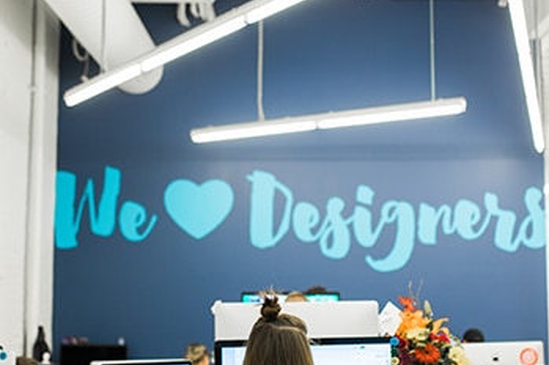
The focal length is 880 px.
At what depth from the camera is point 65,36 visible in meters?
8.66

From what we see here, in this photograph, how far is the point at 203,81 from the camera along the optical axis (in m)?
8.55

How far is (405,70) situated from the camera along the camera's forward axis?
856cm

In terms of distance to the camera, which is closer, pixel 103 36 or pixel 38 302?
pixel 103 36

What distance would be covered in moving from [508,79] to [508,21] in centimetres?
57

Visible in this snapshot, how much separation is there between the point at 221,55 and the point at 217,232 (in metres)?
1.72

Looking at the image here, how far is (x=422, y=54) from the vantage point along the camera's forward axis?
28.2 ft

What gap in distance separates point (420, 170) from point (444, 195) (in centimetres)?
33

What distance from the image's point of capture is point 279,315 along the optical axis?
2571 millimetres

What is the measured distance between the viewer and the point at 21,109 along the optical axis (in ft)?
24.8

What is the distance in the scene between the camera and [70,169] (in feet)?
27.8

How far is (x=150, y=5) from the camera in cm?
873

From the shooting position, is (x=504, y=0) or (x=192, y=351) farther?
(x=504, y=0)

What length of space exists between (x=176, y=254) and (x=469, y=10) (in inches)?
146

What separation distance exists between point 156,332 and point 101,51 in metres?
2.76

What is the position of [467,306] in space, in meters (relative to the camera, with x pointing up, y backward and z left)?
(-1.16, -8.20, -1.81)

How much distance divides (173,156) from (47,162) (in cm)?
117

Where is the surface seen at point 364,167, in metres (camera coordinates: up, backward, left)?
(0.14, -8.42, -0.86)

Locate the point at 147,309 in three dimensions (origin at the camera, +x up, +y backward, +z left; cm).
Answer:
(-119, -823, 119)

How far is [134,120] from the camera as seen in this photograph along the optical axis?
8.51m
